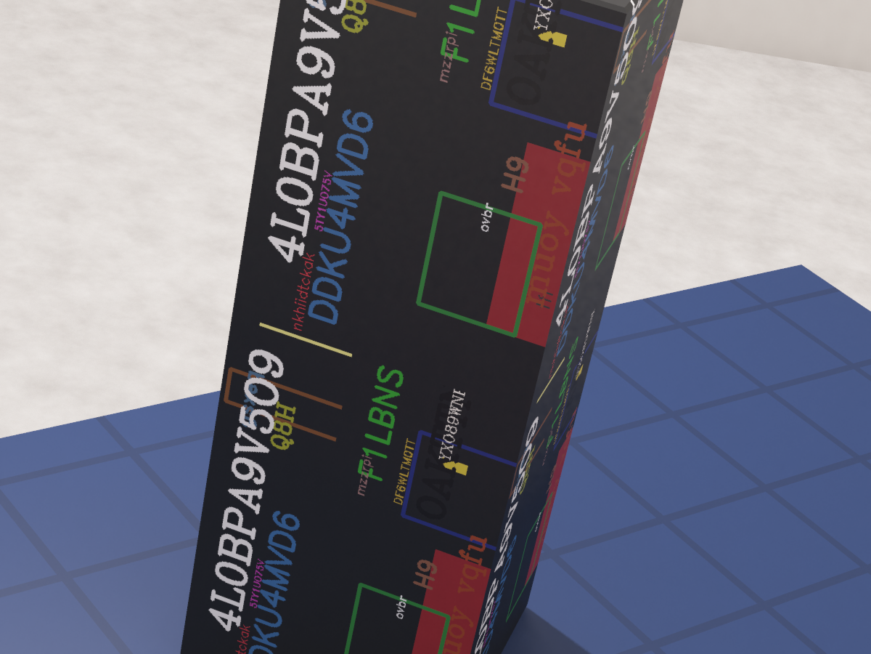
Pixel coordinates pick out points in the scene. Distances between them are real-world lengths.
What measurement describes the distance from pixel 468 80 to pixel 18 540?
191 millimetres

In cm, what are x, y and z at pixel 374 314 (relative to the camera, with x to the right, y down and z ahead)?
(-1.3, -0.3, 41.6)

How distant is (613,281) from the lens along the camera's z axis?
249.3 centimetres

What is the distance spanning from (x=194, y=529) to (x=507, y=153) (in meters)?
0.175

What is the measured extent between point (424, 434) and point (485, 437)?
0.044 ft

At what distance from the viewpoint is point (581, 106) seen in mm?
381

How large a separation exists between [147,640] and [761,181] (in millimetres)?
2443

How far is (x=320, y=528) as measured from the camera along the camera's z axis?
0.444 meters

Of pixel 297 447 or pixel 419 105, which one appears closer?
pixel 419 105

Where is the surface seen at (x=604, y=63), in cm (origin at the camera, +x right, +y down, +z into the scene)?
(3.2, -5.0, 37.6)

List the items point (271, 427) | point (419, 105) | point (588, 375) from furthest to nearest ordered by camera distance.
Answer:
point (588, 375)
point (271, 427)
point (419, 105)

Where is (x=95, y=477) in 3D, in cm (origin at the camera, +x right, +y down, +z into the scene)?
(-9.1, 4.0, 53.4)

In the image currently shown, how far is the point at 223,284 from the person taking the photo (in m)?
2.306

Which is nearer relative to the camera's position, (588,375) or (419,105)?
(419,105)

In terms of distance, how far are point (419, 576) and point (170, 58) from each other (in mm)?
2467

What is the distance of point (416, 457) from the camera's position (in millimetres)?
428

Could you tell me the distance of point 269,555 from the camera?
0.452 meters

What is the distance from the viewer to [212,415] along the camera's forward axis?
570mm

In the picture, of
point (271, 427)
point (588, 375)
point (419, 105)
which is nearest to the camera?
point (419, 105)

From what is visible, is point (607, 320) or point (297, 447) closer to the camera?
point (297, 447)

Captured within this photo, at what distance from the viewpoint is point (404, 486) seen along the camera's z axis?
0.432 m

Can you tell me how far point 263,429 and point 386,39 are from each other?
97 millimetres

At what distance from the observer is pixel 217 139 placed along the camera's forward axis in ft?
8.656
